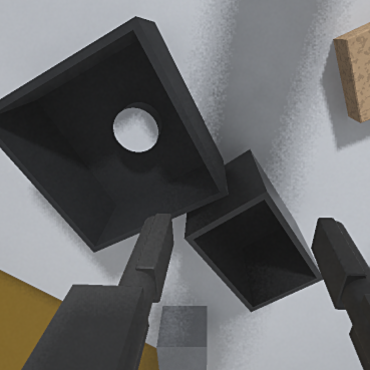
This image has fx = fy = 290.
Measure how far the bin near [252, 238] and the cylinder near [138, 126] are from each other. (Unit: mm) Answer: Around 157 mm, point to point.
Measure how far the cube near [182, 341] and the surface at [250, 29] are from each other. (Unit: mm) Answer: Around 296 mm, point to point.
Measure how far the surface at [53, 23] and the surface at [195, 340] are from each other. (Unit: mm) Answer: Around 309 mm, point to point.
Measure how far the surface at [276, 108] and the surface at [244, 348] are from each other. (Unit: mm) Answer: Around 318 mm, point to point.
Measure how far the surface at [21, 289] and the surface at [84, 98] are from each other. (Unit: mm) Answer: Around 535 mm, point to point.
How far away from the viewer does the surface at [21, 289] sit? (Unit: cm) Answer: Looks like 61.2 cm.
